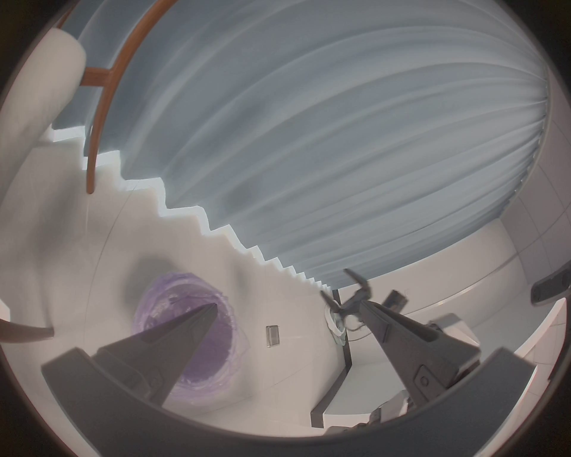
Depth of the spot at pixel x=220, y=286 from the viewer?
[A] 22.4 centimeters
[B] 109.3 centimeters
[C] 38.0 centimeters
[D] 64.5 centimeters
D
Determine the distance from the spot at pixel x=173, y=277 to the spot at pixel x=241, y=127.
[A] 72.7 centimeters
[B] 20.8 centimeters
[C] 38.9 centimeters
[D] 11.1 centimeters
C
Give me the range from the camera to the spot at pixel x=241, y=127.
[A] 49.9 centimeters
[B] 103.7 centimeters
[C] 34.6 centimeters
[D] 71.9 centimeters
C
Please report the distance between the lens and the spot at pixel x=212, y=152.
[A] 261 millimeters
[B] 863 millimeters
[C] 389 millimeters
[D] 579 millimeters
C
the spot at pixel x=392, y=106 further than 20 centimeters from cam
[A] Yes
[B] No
A
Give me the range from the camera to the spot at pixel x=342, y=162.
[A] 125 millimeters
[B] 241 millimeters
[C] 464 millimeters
C
